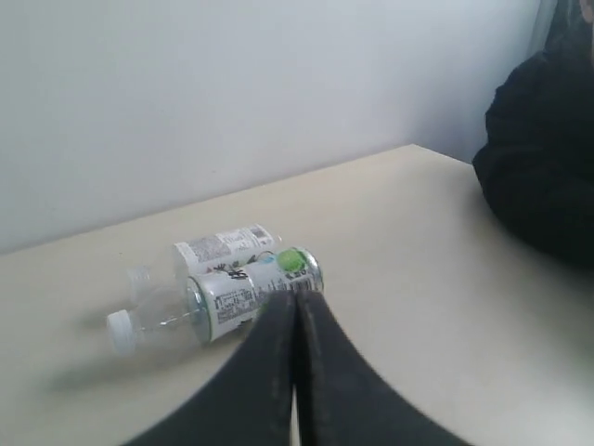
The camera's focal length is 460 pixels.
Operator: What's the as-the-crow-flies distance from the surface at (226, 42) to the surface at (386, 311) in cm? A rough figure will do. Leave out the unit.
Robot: 44
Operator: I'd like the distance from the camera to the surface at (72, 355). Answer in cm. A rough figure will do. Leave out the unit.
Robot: 45
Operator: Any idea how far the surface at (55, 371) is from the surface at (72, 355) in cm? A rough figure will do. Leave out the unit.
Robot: 2
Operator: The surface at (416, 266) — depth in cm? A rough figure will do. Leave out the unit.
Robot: 64
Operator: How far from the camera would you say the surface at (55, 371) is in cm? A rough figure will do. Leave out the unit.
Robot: 43
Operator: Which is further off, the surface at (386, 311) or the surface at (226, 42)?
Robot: surface at (226, 42)
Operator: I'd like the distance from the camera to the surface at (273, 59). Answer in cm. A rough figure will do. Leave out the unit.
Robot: 75
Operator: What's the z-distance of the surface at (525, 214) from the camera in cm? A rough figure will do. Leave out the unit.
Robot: 67
